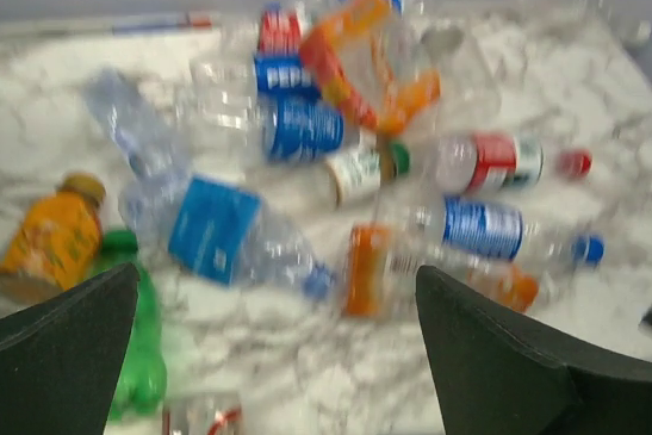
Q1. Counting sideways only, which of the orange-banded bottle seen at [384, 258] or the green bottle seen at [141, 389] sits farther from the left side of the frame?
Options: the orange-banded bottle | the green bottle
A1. the orange-banded bottle

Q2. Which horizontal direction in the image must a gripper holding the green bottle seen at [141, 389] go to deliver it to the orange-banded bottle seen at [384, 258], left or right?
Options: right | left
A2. right

